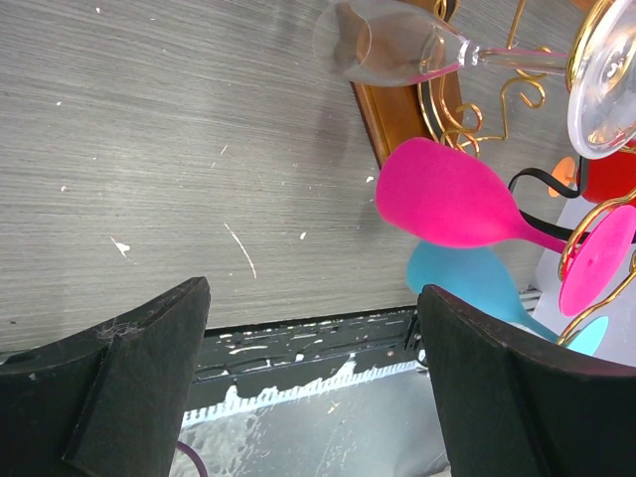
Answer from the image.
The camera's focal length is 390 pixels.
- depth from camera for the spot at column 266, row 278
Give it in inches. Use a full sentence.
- In camera coordinates, the spot at column 266, row 278 has a depth of 17.8 in.
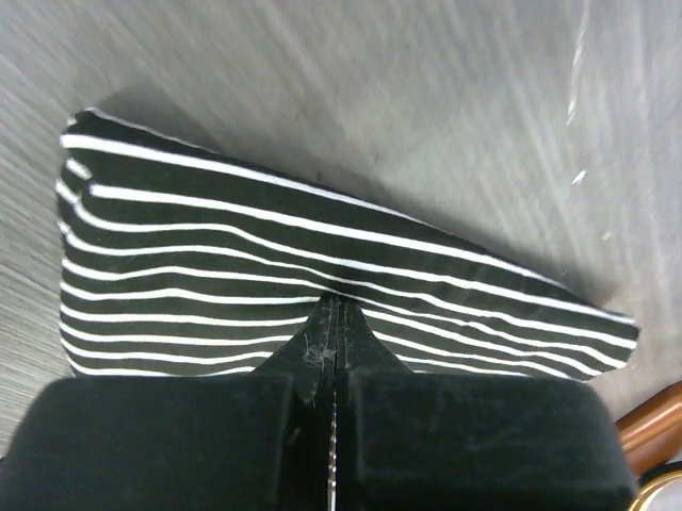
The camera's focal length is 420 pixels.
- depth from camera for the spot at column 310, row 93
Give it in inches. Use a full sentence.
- In camera coordinates, the spot at column 310, row 93 has a depth of 4.2 in.
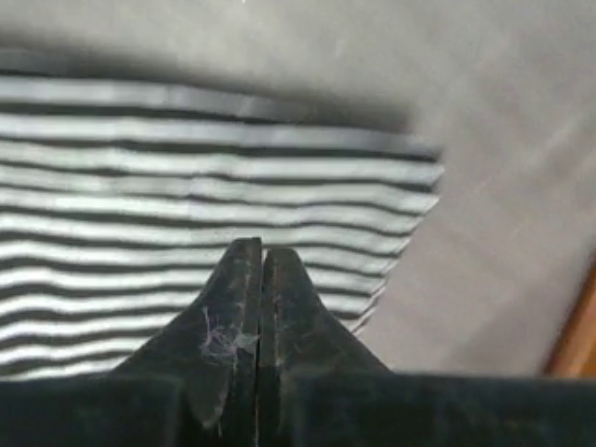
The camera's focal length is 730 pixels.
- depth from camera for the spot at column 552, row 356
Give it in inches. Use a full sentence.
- In camera coordinates, the spot at column 552, row 356 has a depth of 14.9 in.
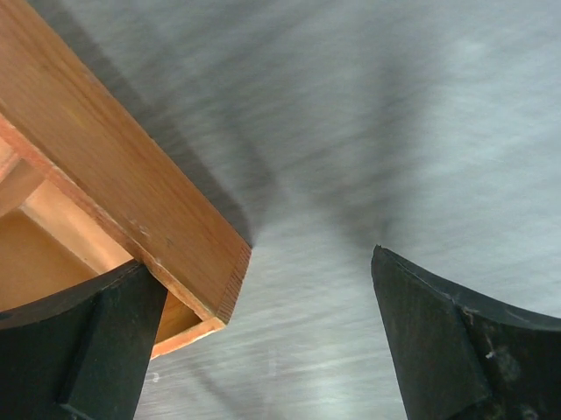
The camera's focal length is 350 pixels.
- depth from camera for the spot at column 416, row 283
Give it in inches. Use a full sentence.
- In camera coordinates, the spot at column 416, row 283 has a depth of 4.1 in.
